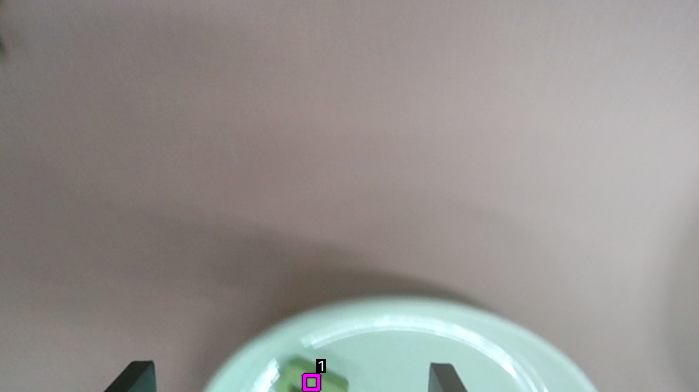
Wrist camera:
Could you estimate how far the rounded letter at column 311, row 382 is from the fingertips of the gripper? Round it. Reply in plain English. 0.06 m in a straight line.
